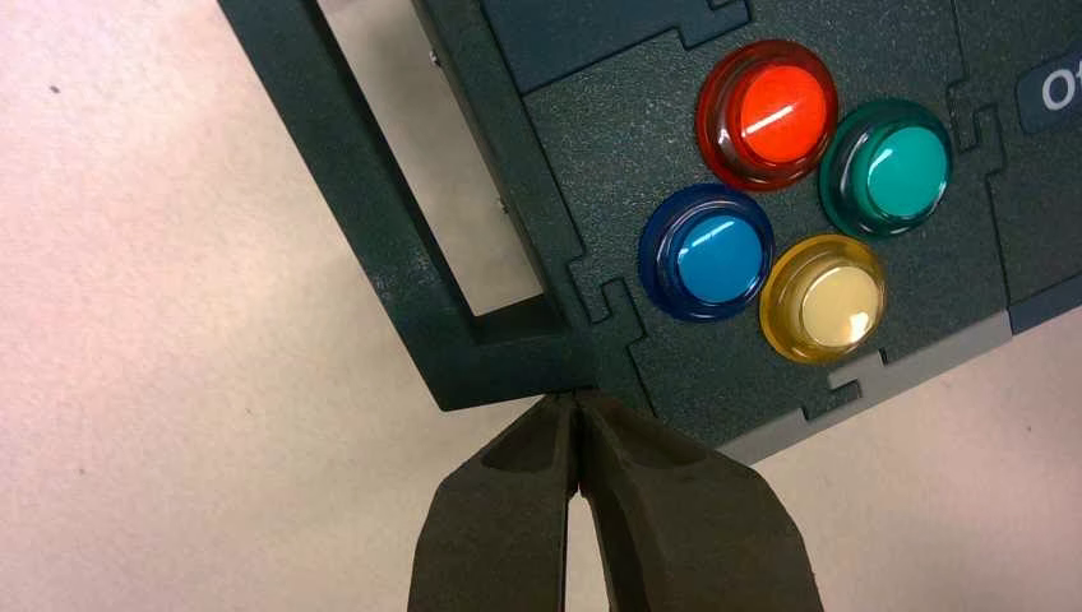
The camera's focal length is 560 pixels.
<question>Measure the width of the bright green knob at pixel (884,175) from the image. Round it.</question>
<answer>1 in.</answer>
